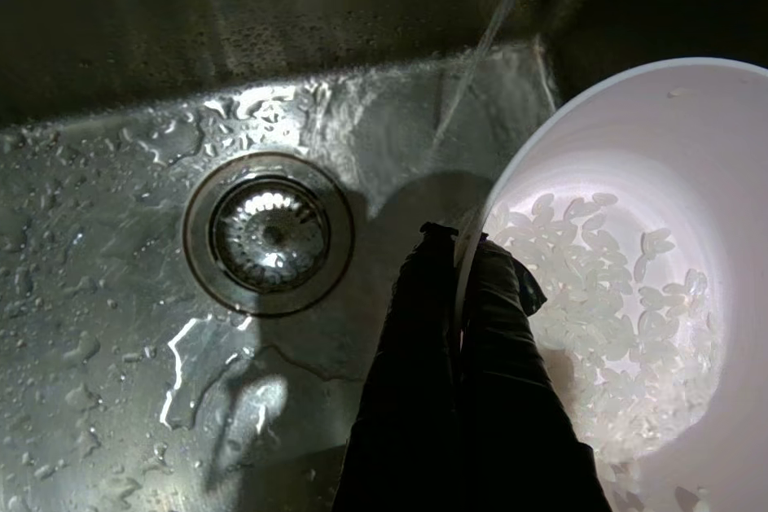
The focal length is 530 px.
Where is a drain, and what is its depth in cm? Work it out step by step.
Location: (269, 229)
Edges: (183, 234), (352, 234)
Size in the image = 352 - 183 = 169 px
Physical size ≈ 11.9 cm
Distance from the camera = focal length * physical size / size in the image = 530 * 11.9 / 169 = 37.3 cm
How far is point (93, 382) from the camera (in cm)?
35.7
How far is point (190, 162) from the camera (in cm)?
37.7
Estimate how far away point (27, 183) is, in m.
0.360
